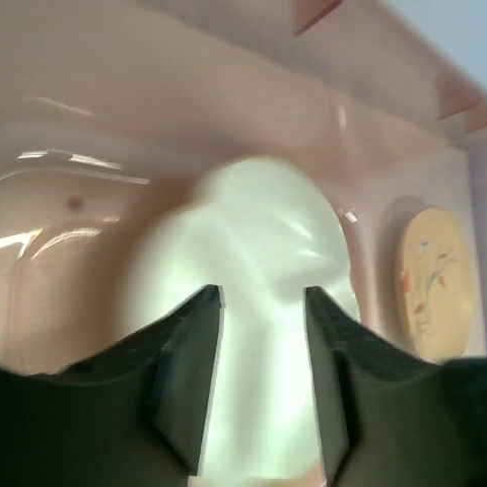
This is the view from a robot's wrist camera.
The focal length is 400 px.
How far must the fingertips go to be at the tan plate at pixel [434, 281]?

0.389 metres

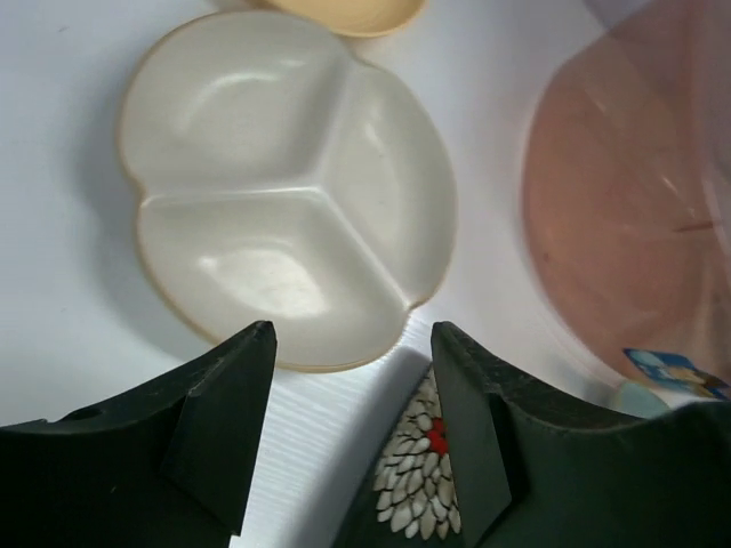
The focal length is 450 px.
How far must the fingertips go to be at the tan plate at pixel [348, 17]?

0.270 metres

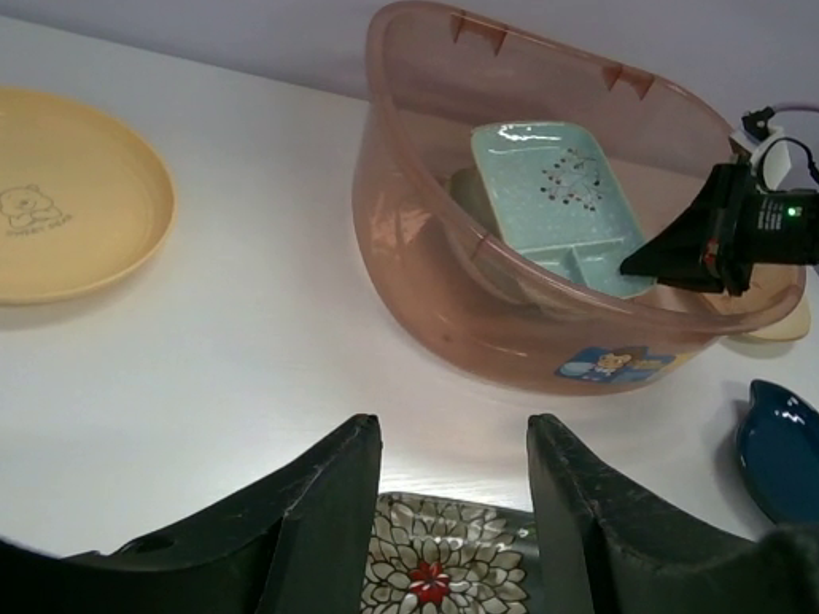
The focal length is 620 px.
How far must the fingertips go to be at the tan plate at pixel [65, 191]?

0.443 metres

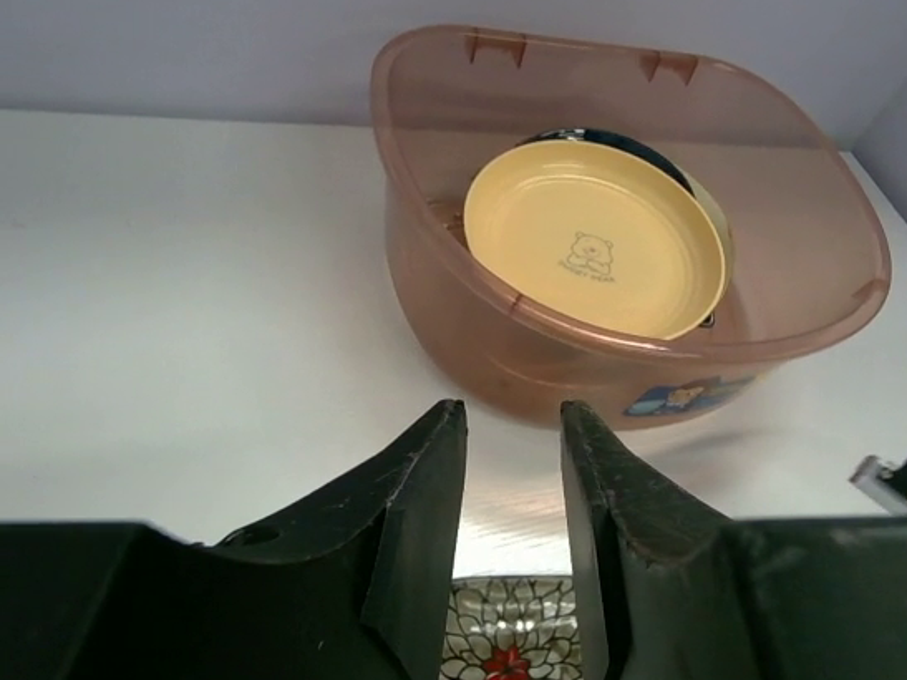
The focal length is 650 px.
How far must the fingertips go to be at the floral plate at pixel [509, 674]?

0.304 metres

